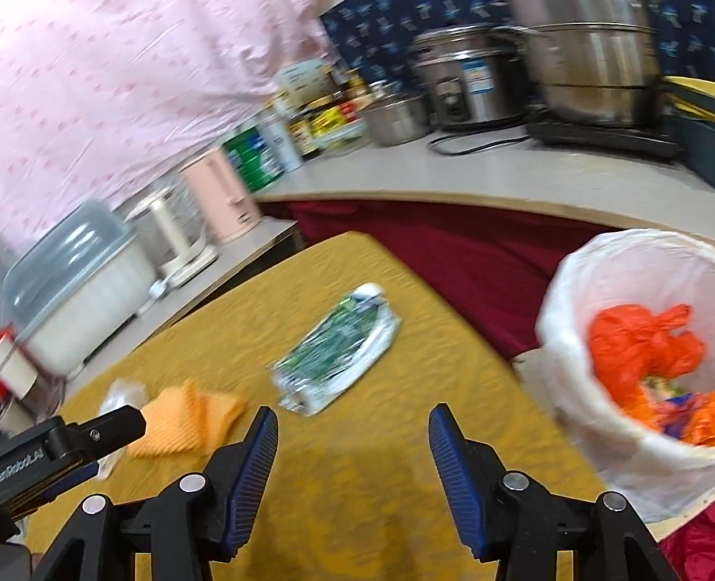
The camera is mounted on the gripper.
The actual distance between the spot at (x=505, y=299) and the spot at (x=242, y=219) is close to 67 cm.
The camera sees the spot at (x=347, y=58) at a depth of 113 cm.
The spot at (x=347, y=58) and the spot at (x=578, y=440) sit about 137 cm from each other.
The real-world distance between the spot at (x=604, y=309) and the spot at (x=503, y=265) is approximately 31 cm.
